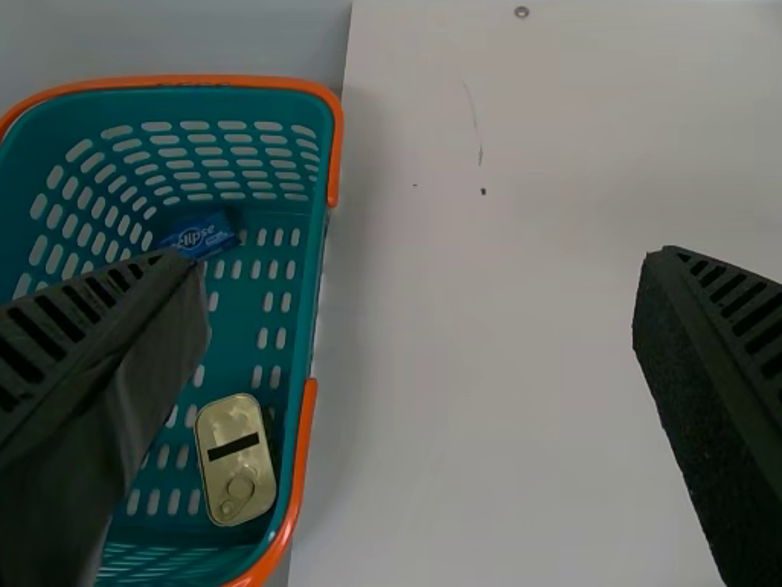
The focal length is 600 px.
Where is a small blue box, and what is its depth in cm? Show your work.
Pixel: (203, 237)
Opposite edges: (190, 220), (205, 258)
Apparent size = sqrt((205 - 190)**2 + (258 - 220)**2) = 41 px
Actual size ~ 4.4 cm
Depth = focal length * actual size / apparent size = 600 * 4.4 / 41 = 64.4 cm
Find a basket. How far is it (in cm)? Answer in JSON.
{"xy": [93, 166], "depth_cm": 53.1}
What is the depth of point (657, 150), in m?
0.529
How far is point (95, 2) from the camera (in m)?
0.589
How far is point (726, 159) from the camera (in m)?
0.528
